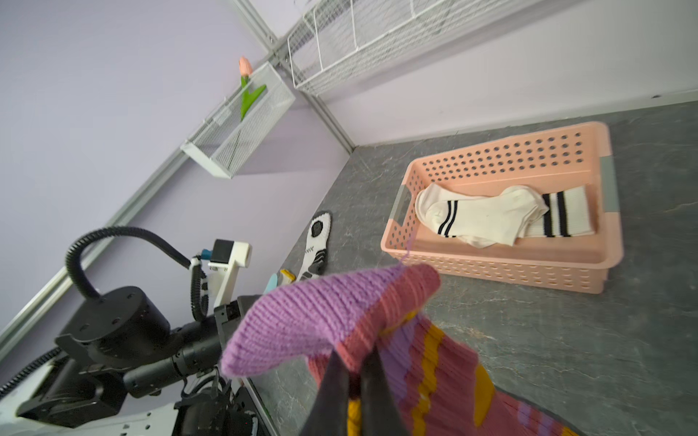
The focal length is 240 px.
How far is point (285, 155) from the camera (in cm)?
79.4
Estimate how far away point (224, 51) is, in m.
0.679
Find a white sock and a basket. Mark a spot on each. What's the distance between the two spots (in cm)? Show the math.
White sock: at (493, 218), depth ~ 39.7 cm
Basket: at (556, 159), depth ~ 36.5 cm
Gap across the image ~ 11.3 cm
Depth gap = 39.7 - 36.5 = 3.2 cm
Total distance = sqrt(gap across the image**2 + depth gap**2) = sqrt(11.3**2 + 3.2**2) = 11.7 cm
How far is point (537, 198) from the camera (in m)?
0.377
